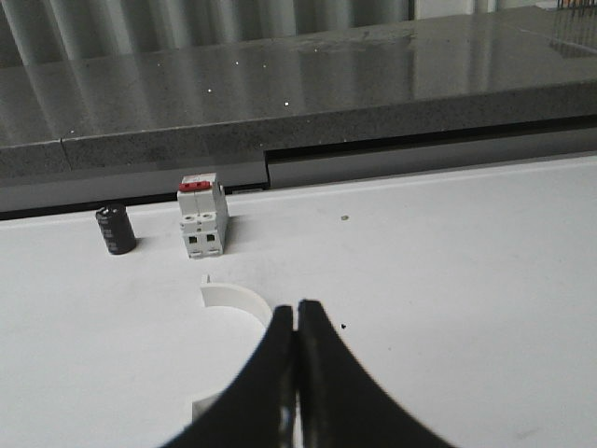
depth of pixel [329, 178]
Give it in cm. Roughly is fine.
59 cm
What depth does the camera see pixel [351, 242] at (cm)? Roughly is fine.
47 cm
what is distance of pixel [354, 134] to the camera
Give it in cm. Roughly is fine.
54 cm
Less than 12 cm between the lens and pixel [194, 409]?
no
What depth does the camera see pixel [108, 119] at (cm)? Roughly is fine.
59 cm
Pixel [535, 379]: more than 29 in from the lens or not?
no
